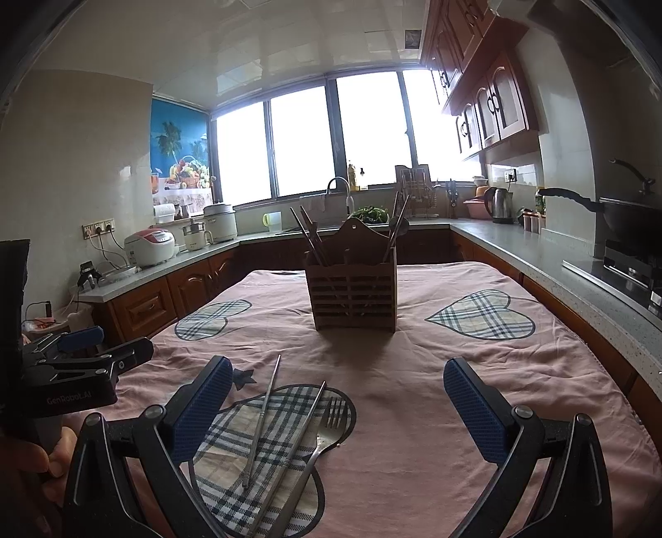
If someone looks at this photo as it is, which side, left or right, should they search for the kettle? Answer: right
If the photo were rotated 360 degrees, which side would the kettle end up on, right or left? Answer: right
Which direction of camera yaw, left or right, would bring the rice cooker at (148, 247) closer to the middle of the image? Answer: left
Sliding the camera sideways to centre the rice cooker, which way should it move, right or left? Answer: left
